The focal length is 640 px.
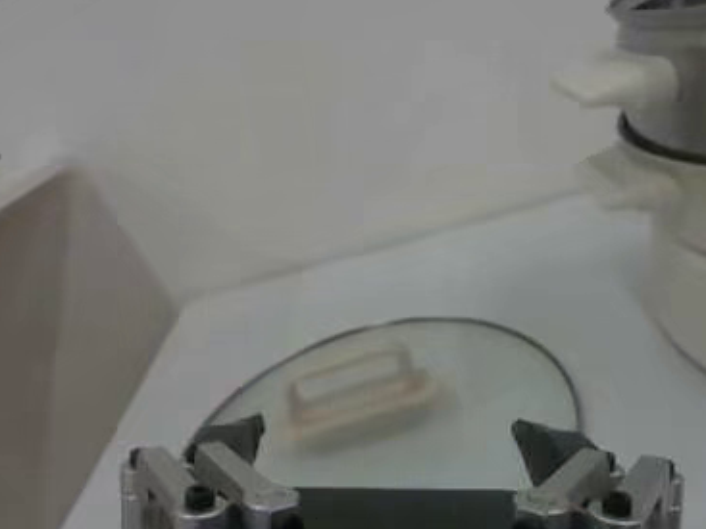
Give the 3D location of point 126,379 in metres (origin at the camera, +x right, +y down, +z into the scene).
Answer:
(-0.287, 0.146, 0.803)

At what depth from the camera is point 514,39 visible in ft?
2.074

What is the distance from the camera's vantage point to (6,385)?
813 millimetres

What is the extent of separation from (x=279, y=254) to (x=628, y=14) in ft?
1.571

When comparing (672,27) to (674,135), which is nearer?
(672,27)

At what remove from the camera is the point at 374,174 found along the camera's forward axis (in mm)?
692

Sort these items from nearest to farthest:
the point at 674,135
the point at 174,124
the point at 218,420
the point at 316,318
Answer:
1. the point at 674,135
2. the point at 218,420
3. the point at 316,318
4. the point at 174,124

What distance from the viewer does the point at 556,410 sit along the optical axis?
39.9 centimetres

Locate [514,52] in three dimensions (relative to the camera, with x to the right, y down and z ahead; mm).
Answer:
(163, -213, 637)

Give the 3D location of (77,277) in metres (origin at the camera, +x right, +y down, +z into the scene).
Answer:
(-0.324, 0.016, 0.751)

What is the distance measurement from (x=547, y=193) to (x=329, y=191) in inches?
9.44

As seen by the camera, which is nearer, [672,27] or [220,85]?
[672,27]

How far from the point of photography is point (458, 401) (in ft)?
1.427

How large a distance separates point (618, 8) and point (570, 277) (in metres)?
0.247

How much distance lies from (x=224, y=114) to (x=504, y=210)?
12.64 inches

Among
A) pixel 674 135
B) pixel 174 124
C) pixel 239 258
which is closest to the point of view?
pixel 674 135

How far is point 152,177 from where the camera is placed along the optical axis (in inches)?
27.60

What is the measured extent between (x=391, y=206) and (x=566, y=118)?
0.207 metres

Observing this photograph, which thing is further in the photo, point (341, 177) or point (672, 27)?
point (341, 177)

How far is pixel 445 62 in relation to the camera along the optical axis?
2.112ft

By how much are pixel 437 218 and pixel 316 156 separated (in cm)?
15.0

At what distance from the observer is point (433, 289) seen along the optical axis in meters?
0.591

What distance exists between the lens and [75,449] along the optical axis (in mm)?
850
